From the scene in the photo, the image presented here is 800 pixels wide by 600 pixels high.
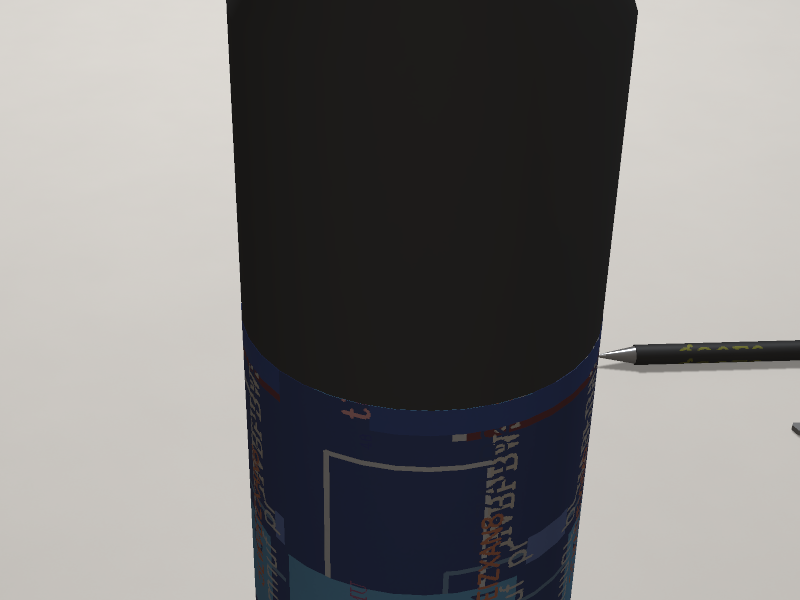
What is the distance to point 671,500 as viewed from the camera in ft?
1.682

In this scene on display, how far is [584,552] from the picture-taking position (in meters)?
0.488

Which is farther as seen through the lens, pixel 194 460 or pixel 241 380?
pixel 241 380

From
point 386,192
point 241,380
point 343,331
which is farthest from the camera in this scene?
point 241,380

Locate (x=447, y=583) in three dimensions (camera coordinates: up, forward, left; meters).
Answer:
(-0.067, 0.326, -0.011)

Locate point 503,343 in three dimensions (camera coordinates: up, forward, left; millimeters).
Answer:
(-9, 293, -22)

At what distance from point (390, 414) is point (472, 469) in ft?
0.080

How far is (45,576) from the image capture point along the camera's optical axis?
472 millimetres

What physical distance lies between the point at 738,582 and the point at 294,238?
0.260 metres

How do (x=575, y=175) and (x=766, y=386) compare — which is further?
(x=766, y=386)

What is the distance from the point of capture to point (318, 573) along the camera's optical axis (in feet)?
1.094

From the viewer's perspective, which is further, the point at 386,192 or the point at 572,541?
the point at 572,541

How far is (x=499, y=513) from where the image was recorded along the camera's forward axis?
0.319m

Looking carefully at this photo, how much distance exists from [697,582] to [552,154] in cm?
25.0

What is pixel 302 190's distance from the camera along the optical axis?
0.279 metres

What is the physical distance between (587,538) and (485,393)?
21.2cm

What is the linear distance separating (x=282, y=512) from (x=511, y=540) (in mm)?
56

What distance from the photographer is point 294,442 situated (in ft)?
1.041

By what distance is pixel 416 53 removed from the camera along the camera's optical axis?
10.12 inches

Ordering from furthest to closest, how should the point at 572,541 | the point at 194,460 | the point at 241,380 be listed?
the point at 241,380, the point at 194,460, the point at 572,541

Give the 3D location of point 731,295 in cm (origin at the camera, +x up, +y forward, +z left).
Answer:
(0.2, 63.8, -15.4)

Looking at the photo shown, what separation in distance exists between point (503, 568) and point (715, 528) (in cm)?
19.4

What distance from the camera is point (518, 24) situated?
25.9cm
